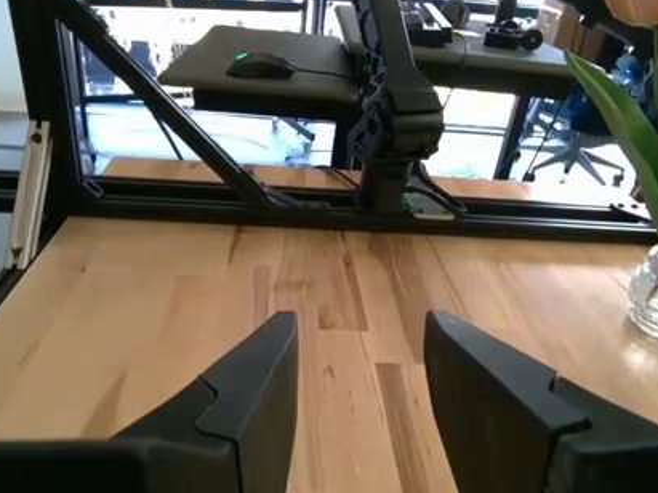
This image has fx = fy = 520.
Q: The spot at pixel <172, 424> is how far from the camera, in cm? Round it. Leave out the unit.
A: 6
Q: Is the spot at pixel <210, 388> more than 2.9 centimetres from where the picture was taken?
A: Yep.
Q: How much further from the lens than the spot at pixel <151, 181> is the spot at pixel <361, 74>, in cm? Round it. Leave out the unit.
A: 39
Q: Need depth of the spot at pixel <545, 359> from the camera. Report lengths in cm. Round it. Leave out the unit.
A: 45
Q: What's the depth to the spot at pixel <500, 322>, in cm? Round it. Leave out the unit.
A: 49
